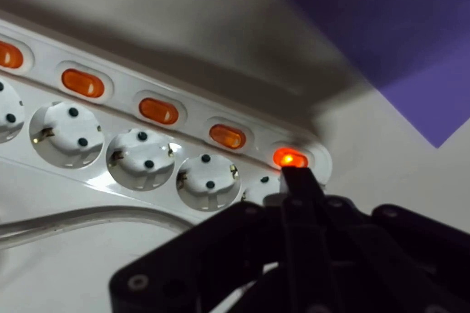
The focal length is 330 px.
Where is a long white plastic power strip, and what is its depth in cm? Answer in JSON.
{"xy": [50, 57], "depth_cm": 17.6}
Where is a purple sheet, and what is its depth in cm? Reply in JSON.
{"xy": [433, 40], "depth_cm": 22.2}
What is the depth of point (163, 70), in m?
0.213
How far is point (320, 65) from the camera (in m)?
0.223
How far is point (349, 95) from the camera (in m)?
0.232
